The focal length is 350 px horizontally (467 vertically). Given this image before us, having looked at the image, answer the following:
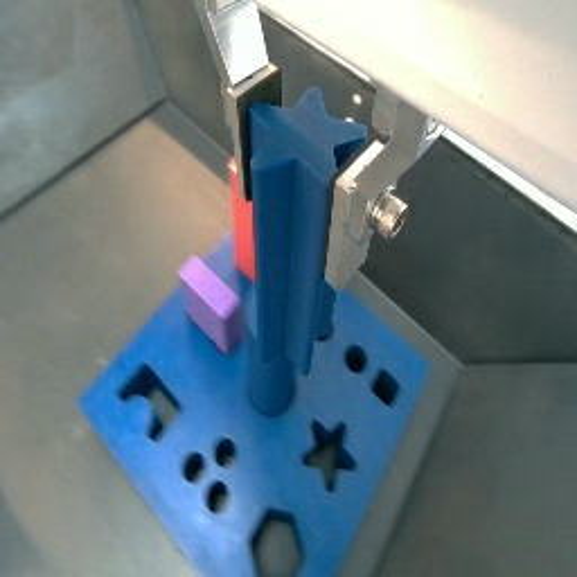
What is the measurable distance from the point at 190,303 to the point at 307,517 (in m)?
0.17

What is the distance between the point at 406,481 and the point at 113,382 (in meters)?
0.28

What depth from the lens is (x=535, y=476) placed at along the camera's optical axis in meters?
0.27

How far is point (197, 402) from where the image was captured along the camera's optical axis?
12.09 inches

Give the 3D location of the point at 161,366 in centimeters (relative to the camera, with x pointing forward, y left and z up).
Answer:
(31.9, 11.0, -5.3)

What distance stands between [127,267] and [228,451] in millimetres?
215

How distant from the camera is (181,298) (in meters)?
0.35

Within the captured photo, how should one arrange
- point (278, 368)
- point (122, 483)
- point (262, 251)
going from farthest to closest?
1. point (122, 483)
2. point (278, 368)
3. point (262, 251)

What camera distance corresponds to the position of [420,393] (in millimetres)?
375

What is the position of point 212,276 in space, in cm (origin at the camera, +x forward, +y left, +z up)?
(30.1, 5.9, 0.8)

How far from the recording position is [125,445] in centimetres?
28.8

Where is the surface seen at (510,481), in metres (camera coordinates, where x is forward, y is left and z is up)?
(0.281, -0.185, -0.117)

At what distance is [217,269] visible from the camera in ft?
1.21

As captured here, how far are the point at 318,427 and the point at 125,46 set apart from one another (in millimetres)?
490

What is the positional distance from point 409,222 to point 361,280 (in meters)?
0.09

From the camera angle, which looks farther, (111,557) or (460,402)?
(460,402)

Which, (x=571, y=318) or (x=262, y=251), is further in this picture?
(x=571, y=318)

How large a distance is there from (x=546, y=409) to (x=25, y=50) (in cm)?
65.2

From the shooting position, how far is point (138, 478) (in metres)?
0.28

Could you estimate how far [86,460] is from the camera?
0.33m

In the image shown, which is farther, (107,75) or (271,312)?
(107,75)

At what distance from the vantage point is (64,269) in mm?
413

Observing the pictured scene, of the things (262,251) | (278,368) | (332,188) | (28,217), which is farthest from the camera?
(28,217)
